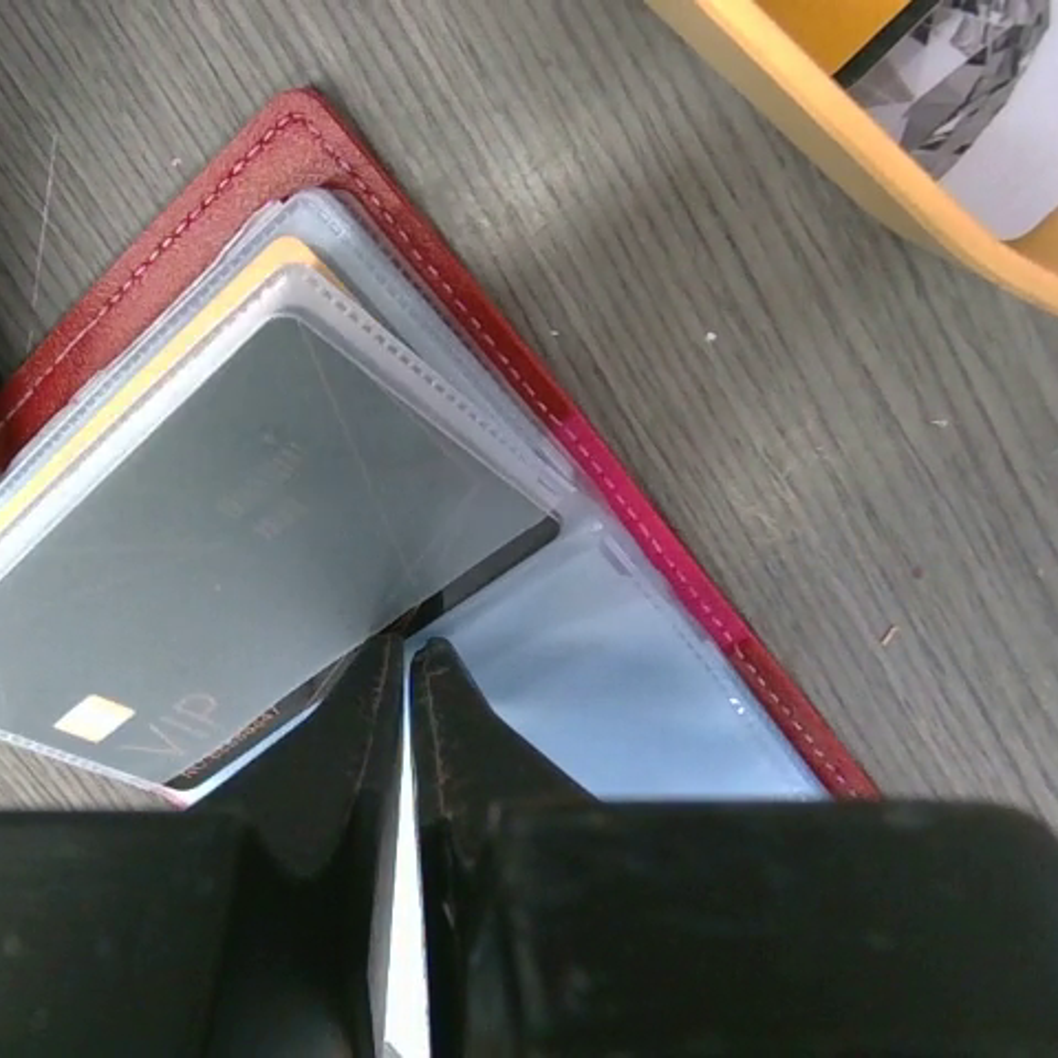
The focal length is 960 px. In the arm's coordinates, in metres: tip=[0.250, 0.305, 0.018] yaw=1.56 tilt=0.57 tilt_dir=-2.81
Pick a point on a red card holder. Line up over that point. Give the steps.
Red card holder: at (298, 153)
Spot straight below the gripper: (412, 634)
Offset right in the image ≈ -0.015 m
Offset up in the image ≈ 0.073 m
Image right, in the arm's axes = (cos(yaw), sin(yaw)) = (cos(1.56), sin(1.56)) = (0.011, 1.000)
Image up, in the arm's axes = (-sin(yaw), cos(yaw)) = (-1.000, 0.011)
Move = offset right × image right + offset up × image up = -0.015 × (0.011, 1.000) + 0.073 × (-1.000, 0.011) = (-0.073, -0.014) m
Target = tip + move = (0.250, 0.305) + (-0.073, -0.014) = (0.177, 0.291) m
Distance to move = √((-0.073)² + (-0.014)²) = 0.074 m
Already lined up (within 0.02 m)? 0.074 ≥ 0.02, so no
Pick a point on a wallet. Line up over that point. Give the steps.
Wallet: at (311, 468)
Spot straight below the gripper: (412, 634)
Offset right in the image ≈ -0.009 m
Offset up in the image ≈ 0.033 m
Image right, in the arm's axes = (cos(yaw), sin(yaw)) = (cos(1.56), sin(1.56)) = (0.011, 1.000)
Image up, in the arm's axes = (-sin(yaw), cos(yaw)) = (-1.000, 0.011)
Move = offset right × image right + offset up × image up = -0.009 × (0.011, 1.000) + 0.033 × (-1.000, 0.011) = (-0.033, -0.009) m
Target = tip + move = (0.250, 0.305) + (-0.033, -0.009) = (0.217, 0.296) m
Distance to move = √((-0.033)² + (-0.009)²) = 0.034 m
Already lined up (within 0.02 m)? 0.034 ≥ 0.02, so no
